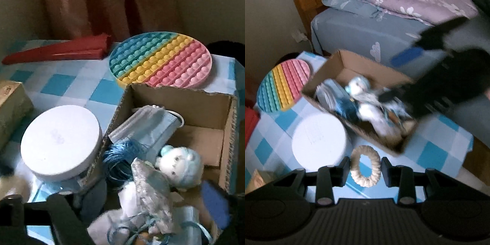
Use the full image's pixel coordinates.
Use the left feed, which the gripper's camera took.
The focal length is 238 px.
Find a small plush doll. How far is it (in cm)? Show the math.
Pixel: (182, 166)
Endpoints: (155, 163), (203, 172)
Span in the image = √((203 − 155)² + (172 − 163)²) = 49 px
Actual span ≈ 5.3 cm
Depth = focal length × actual span ÷ span in the image = 238 × 5.3 ÷ 49 = 25.7 cm
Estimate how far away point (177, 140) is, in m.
0.310
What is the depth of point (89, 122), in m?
0.253
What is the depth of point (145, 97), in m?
0.300
